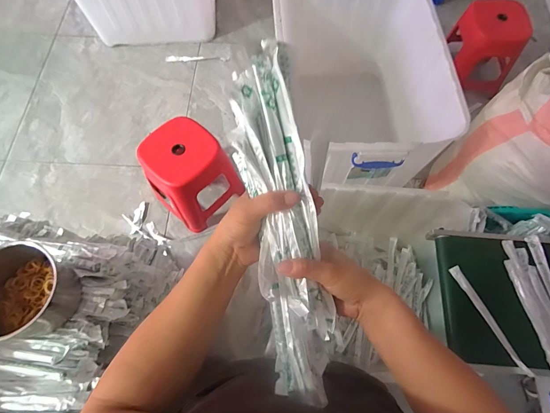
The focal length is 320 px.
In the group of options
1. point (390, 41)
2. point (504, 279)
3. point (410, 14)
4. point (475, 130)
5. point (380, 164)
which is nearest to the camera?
point (504, 279)

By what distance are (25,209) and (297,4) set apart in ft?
4.72

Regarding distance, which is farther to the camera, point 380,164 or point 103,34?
point 103,34

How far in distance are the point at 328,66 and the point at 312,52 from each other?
12.5cm

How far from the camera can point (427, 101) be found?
1.17m

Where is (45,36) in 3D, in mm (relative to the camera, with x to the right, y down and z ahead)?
(-1218, -898, 1803)

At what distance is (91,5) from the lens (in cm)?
156.1

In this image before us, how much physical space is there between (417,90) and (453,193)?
42.9 cm

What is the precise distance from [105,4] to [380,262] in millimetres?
1683

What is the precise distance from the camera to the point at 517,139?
93.0cm

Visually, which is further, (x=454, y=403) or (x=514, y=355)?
(x=514, y=355)

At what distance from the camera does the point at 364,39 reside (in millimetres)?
1505

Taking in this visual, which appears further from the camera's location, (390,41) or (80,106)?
(80,106)

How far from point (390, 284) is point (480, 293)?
0.33 m

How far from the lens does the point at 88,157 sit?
1492 millimetres

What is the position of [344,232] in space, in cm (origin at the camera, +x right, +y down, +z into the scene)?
(26.8, 10.2, 118.9)

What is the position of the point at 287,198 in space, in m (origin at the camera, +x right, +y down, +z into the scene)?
(0.013, -0.007, 0.307)

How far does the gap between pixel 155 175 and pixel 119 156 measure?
451 mm

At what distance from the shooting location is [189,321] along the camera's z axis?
1.043ft

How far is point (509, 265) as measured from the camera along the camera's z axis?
792 mm

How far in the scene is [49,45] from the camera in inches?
69.91

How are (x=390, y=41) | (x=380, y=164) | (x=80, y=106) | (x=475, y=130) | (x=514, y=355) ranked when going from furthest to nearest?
(x=80, y=106) → (x=390, y=41) → (x=475, y=130) → (x=380, y=164) → (x=514, y=355)

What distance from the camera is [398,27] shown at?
135.0 centimetres
